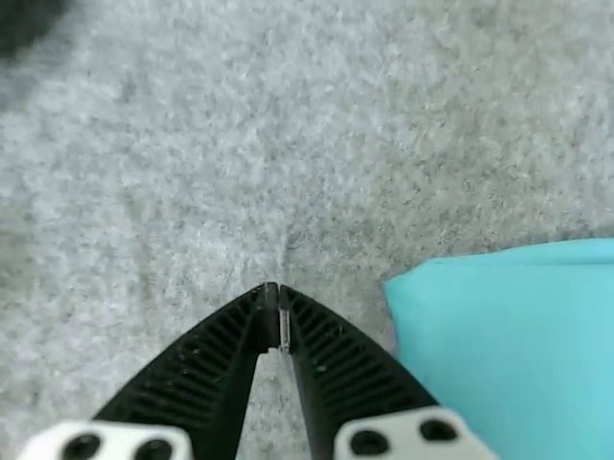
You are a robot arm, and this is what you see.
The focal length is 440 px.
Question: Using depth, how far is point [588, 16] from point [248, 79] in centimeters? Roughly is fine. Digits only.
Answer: 12

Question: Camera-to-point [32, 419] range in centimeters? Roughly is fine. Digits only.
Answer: 14

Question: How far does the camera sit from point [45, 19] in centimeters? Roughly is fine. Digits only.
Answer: 13

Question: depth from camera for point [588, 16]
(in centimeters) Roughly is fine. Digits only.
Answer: 15

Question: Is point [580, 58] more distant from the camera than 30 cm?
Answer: nope

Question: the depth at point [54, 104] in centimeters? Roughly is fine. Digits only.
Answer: 13

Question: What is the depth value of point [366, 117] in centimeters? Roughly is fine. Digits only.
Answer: 14

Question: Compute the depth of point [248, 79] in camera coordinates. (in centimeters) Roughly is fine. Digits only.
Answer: 14

